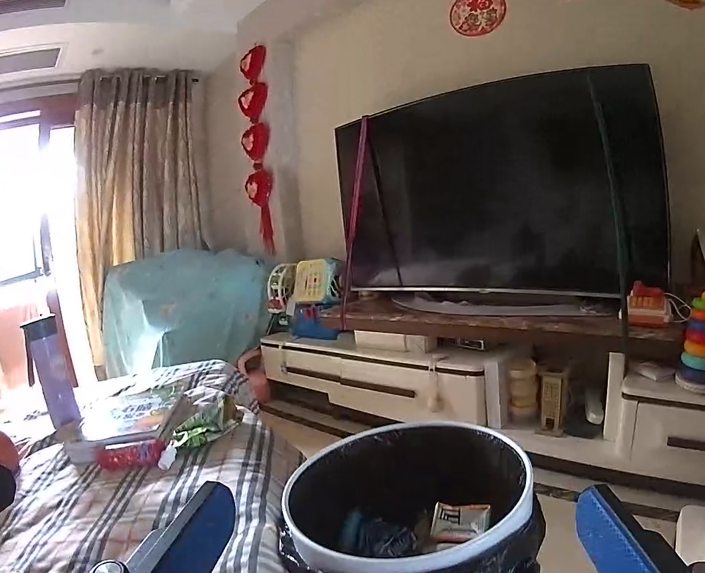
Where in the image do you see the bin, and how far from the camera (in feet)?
x=408, y=532, 1.1 feet
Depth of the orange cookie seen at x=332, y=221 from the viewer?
This photo doesn't show any orange cookie.
